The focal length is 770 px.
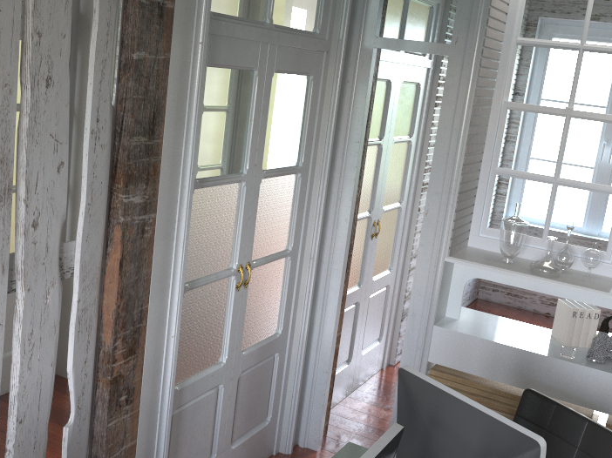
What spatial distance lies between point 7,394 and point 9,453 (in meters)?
2.17

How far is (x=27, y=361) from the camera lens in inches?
90.5

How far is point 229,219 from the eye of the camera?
126 inches

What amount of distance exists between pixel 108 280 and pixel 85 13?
2202mm

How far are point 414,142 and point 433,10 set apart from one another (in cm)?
152

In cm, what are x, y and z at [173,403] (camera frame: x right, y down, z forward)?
(-53, 70, 308)

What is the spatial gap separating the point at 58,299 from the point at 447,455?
4.06 ft

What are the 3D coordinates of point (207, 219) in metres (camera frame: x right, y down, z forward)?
(-0.39, -0.04, 3.06)

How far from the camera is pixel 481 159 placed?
152 inches

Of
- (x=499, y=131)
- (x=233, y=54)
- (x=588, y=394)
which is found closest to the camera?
(x=233, y=54)

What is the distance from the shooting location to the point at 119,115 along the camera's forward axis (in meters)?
2.44

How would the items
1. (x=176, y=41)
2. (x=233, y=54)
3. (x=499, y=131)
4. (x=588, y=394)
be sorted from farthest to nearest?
(x=499, y=131) > (x=588, y=394) > (x=233, y=54) > (x=176, y=41)

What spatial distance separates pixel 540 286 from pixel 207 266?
5.33 feet

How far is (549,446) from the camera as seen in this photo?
2847 millimetres

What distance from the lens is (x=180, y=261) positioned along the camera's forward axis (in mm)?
2804

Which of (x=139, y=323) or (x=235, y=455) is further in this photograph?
(x=235, y=455)

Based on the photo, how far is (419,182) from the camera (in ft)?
17.2

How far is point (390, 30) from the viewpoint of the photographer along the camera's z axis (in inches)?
146

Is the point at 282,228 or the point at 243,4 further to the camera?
the point at 282,228

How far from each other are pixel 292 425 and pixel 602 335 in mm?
1605

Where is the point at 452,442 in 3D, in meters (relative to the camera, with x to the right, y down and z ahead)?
(0.39, 0.57, 2.06)

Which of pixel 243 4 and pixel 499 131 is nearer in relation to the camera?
pixel 243 4

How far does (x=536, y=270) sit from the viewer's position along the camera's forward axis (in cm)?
354
